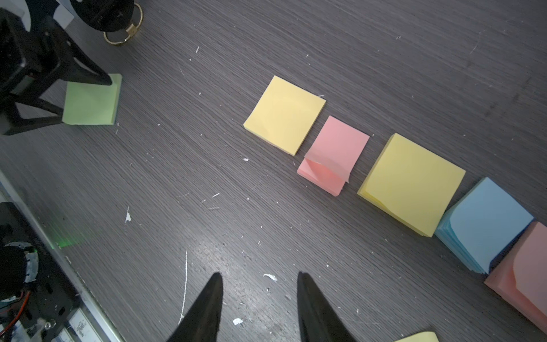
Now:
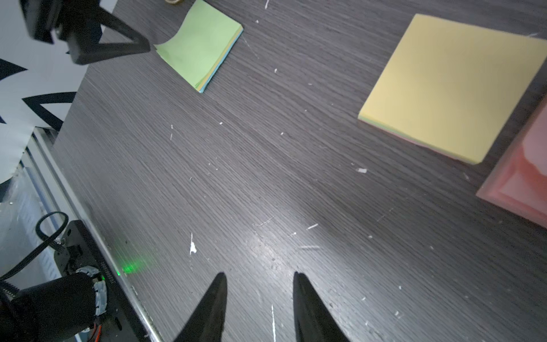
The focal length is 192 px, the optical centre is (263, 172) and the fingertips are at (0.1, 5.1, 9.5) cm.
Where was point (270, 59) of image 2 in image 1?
[196, 86]
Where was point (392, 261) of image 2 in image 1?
[258, 212]
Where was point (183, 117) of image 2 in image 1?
[128, 117]
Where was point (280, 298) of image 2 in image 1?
[192, 245]
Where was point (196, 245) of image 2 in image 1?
[131, 215]
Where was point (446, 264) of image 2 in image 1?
[283, 211]
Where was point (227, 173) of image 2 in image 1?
[160, 160]
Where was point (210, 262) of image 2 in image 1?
[142, 227]
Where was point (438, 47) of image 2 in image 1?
[282, 94]
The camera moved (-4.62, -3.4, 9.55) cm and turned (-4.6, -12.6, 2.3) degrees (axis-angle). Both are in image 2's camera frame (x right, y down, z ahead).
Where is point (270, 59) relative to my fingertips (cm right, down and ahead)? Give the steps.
In image 1: (196, 86)
Lens distortion: small
With the camera's turn undone = (196, 86) rotated by (4.6, 12.6, -2.3) degrees = (235, 74)
Disparity in x = 235 - 270 = -35 px
Pixels from centre = 235 - 263 = -28 px
Depth = (focal length * move right - pixels from centre * move ahead) / disparity = (192 * (-4.62) - (-28) * 9.55) / (-35) = (-887.04 - (-267.4)) / (-35) = -619.64 / (-35) = 17.7 cm
Right of the camera ≈ 0.6 cm
Down from the camera ≈ -9.8 cm
Offset = (right, down, depth) - fingertips = (0.6, -9.8, 17.7) - (0.1, 5.1, 9.5) = (0.5, -14.9, 8.2) cm
Would the fingertips close on that exact spot? no
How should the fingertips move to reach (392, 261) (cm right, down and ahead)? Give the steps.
In image 1: (258, 212)
Lens distortion: small
With the camera's turn undone = (258, 212) rotated by (4.6, 12.6, -2.3) degrees = (302, 196)
Disparity in x = 302 - 392 = -90 px
Pixels from centre = 302 - 263 = 39 px
Depth = (focal length * move right - pixels from centre * move ahead) / disparity = (192 * (-4.62) - 39 * 9.55) / (-90) = (-887.04 - 372.45) / (-90) = -1259.49 / (-90) = 14.0 cm
Right of the camera ≈ 9.5 cm
Down from the camera ≈ 6.0 cm
Offset = (right, down, depth) - fingertips = (9.5, 6.0, 14.0) - (0.1, 5.1, 9.5) = (9.4, 0.9, 4.5) cm
Would the fingertips close on that exact spot? no
